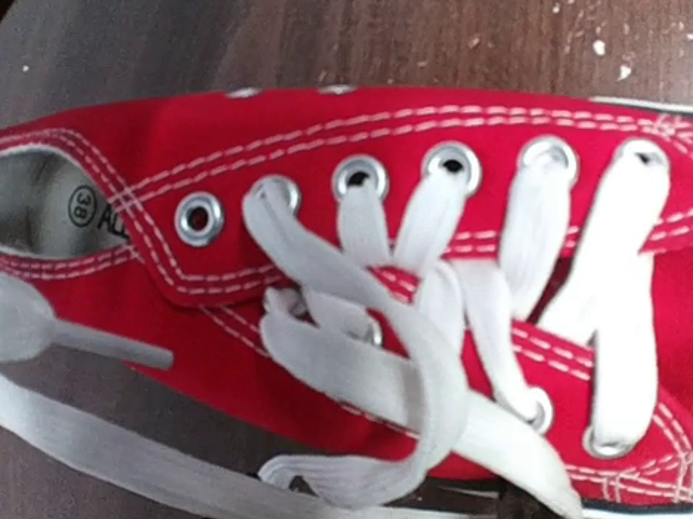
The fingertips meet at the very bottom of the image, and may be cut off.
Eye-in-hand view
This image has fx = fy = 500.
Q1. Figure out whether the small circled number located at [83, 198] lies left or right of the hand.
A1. Left.

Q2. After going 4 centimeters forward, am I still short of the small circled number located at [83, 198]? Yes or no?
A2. No.

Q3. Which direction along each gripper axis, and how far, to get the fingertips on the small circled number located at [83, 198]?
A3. Left: 6.5 centimeters, up: 5.7 centimeters, forward: 2.6 centimeters.

